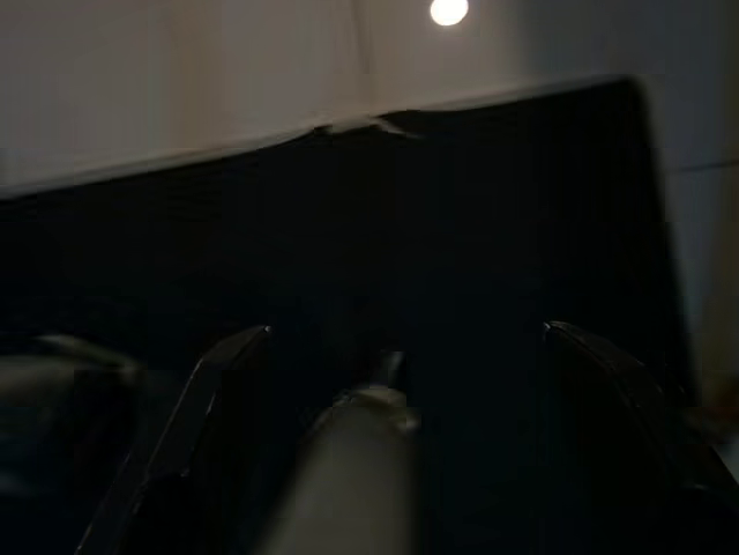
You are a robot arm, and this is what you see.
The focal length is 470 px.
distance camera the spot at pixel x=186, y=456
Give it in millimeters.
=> About 66 mm.
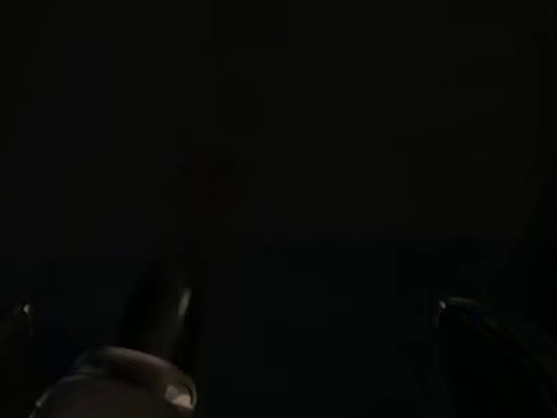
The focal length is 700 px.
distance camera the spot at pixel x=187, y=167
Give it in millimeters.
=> About 598 mm.
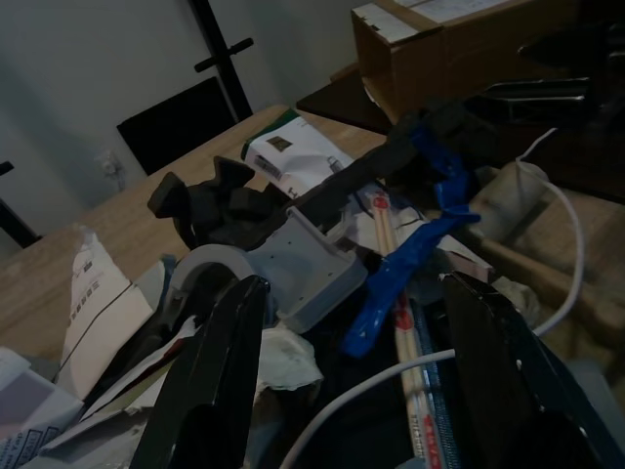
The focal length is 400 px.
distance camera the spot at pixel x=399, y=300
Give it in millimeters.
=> About 200 mm.
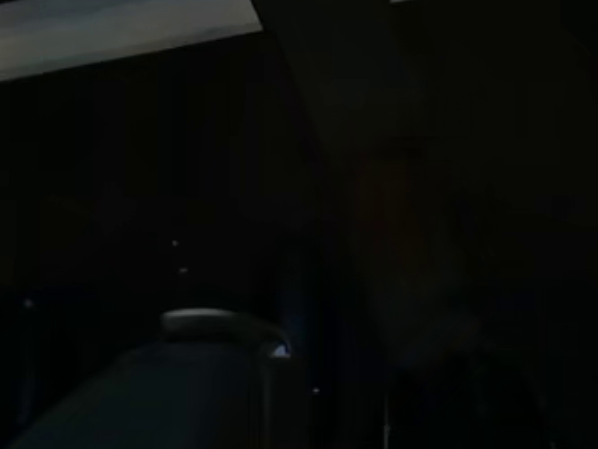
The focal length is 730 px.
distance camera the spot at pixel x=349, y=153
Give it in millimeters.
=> About 95 mm.
